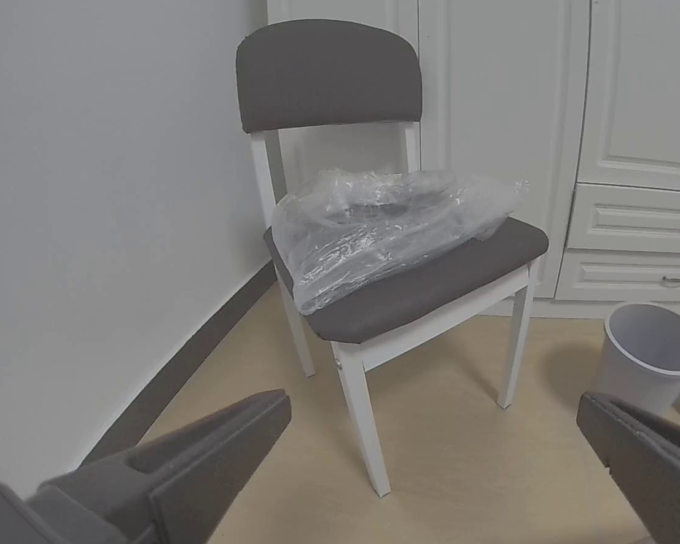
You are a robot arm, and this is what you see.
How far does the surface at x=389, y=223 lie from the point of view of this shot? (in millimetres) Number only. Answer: 382
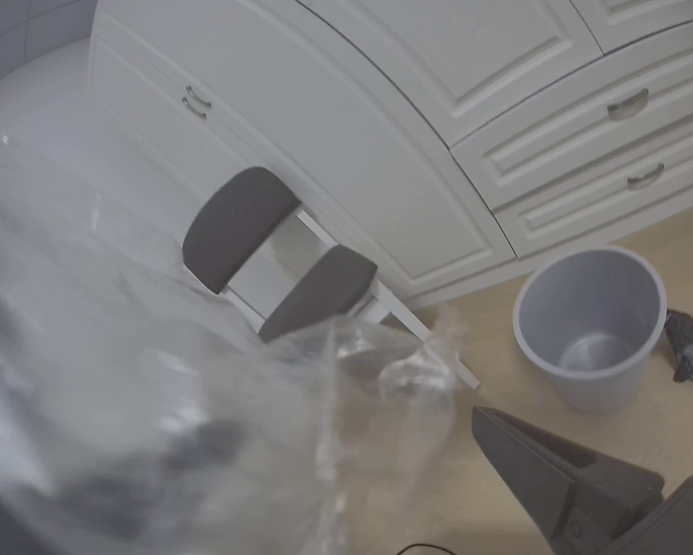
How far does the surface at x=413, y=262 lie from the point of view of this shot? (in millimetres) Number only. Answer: 761
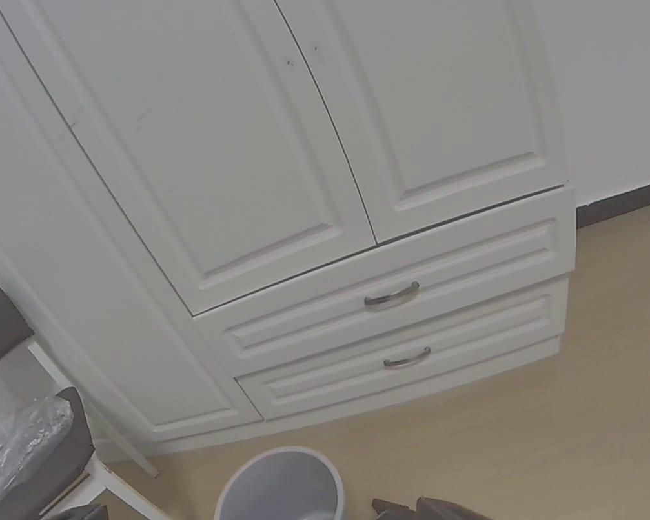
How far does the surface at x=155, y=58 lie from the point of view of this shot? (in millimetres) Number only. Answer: 463
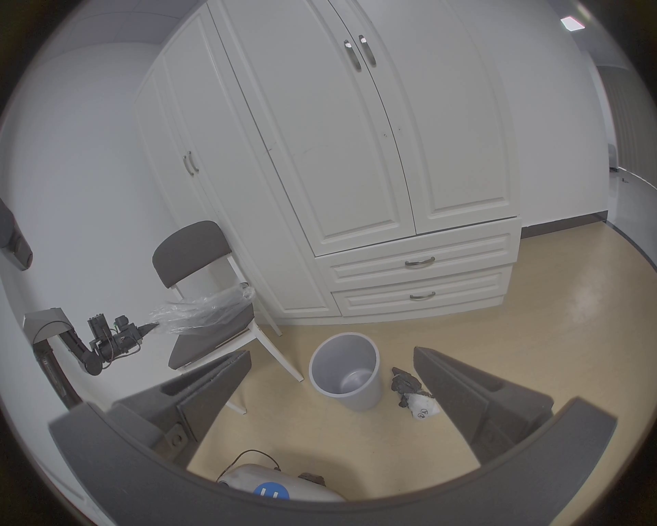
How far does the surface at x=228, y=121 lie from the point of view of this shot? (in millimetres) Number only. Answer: 492
